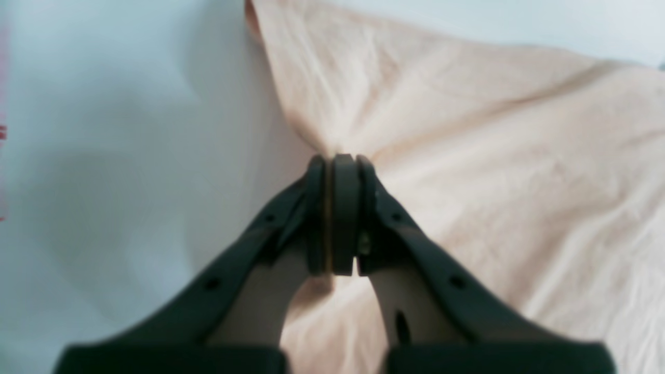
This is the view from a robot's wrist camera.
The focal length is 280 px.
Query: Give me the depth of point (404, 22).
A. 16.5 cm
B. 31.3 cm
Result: A. 16.5 cm
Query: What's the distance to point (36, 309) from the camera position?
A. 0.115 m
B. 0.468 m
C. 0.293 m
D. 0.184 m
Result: A. 0.115 m
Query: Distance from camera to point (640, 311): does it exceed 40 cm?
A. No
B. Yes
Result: A. No
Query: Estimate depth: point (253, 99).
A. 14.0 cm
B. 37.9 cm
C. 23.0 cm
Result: A. 14.0 cm
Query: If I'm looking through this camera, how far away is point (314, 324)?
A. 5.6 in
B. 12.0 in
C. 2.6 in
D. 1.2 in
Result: A. 5.6 in
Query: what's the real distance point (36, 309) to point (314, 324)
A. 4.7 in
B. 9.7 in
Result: A. 4.7 in
